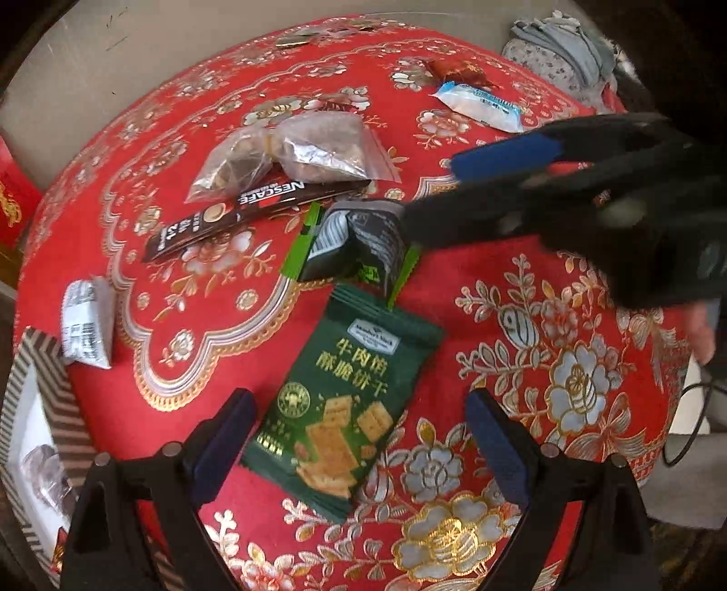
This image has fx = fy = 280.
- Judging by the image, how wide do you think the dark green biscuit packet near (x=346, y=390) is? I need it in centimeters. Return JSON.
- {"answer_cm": 4.7}
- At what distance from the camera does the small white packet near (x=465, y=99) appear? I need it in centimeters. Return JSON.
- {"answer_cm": 17.0}
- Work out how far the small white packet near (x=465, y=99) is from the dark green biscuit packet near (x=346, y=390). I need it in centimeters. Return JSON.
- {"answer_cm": 23.8}
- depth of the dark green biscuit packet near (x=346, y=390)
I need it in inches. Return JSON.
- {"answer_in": 4.2}
